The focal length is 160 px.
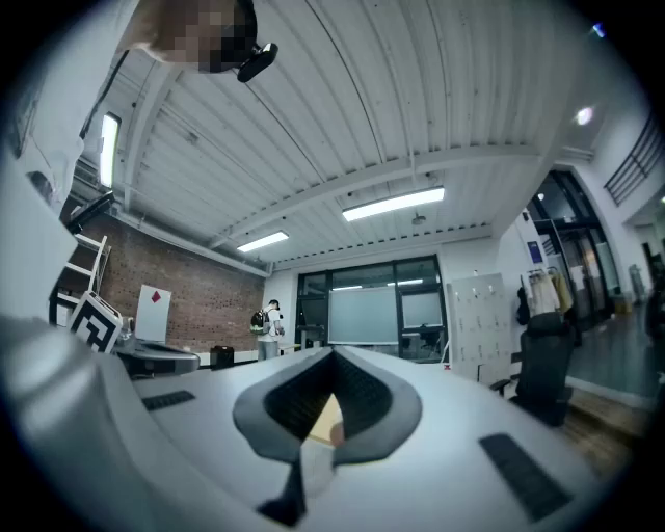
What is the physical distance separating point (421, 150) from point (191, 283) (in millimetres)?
4303

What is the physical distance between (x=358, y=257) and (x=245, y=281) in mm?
2979

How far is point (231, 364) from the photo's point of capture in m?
2.660

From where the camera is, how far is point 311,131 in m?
1.137

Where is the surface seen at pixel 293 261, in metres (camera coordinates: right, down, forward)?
(-1.067, -0.206, 3.987)

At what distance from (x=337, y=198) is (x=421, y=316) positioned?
2.595 meters

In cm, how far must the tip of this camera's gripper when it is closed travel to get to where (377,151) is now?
178.2

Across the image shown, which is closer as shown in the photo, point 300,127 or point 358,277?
point 300,127

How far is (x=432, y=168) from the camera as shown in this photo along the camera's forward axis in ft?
4.029

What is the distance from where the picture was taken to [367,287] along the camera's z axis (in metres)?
3.445

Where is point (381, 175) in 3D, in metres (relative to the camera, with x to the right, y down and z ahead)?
(0.471, -0.940, 1.391)

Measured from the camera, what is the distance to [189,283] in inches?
99.34

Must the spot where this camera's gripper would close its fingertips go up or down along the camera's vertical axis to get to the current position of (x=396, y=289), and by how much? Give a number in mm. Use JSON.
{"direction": "down", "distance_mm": 363}

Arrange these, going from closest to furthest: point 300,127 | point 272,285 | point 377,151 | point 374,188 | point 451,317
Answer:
point 300,127
point 377,151
point 374,188
point 451,317
point 272,285

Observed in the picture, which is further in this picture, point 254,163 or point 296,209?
point 296,209

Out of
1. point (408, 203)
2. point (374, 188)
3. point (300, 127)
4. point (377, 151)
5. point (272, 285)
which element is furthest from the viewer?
point (272, 285)

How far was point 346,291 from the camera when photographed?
3596 mm

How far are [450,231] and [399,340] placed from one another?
232.8cm

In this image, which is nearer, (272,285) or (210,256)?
(210,256)

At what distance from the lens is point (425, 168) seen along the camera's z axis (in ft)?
4.080

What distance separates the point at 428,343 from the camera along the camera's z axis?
256.3cm

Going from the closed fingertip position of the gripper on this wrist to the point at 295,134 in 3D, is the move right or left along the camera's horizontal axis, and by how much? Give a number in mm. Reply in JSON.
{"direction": "left", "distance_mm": 352}

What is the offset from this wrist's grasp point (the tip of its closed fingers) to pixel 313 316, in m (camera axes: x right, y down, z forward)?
(-0.526, 1.127, 3.697)

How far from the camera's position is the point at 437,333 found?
254.0 centimetres

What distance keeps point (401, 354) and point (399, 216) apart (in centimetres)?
254.5

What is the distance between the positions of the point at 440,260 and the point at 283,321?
3776 millimetres

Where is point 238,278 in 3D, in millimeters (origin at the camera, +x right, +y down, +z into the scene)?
(-2457, 249, 3637)
